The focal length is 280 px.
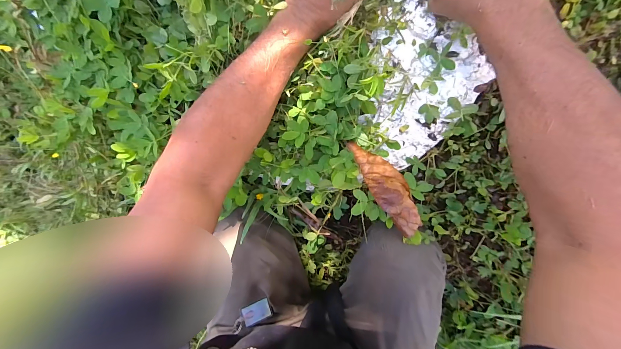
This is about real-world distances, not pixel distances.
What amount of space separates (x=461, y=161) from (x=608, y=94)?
8.24 inches

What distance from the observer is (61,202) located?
2.624 ft

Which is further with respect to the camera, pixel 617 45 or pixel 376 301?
pixel 376 301

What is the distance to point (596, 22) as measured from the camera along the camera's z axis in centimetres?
31.2

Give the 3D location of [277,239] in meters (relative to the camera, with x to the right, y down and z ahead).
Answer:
(-0.065, 0.130, 0.548)

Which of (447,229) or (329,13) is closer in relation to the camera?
(329,13)

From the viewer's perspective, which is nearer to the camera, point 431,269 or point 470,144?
point 470,144

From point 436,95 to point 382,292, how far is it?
324 millimetres

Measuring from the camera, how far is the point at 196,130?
0.273 metres

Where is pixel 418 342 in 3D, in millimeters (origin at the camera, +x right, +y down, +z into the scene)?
(175, 273, 446)

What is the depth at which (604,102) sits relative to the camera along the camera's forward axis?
210mm

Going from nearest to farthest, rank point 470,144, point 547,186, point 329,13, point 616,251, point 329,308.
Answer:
point 616,251, point 547,186, point 329,13, point 470,144, point 329,308

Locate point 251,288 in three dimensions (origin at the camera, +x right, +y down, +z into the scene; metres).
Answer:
(-0.109, 0.211, 0.508)

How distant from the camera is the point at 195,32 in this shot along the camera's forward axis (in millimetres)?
330

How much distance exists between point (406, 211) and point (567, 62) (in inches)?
8.47

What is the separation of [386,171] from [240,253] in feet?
1.029

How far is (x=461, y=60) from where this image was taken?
1.125 ft

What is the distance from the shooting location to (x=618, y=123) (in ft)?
0.673

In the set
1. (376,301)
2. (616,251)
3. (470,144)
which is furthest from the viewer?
(376,301)

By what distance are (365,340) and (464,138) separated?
36.4 centimetres

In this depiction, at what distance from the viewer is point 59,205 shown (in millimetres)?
804

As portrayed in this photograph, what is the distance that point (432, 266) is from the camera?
467mm

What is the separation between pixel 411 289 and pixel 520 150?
0.295 meters
